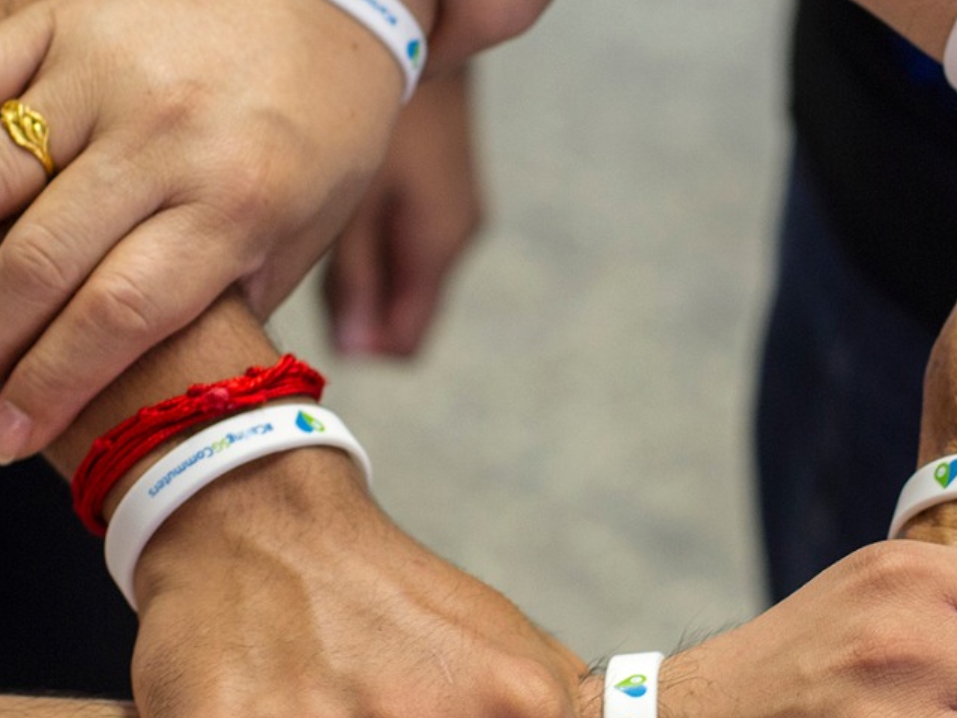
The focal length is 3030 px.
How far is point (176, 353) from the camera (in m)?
0.75
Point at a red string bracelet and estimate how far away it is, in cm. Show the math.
Location: (178, 424)
Endpoints: (69, 485), (302, 361)
Span in pixels = √((302 − 69)² + (485 − 361)²) = 264 px
Real span ≈ 6.4 cm
Distance = focal length × real span / span in pixels = 3030 × 6.4 / 264 = 73.5 cm
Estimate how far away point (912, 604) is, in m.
0.68
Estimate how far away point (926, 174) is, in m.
0.93
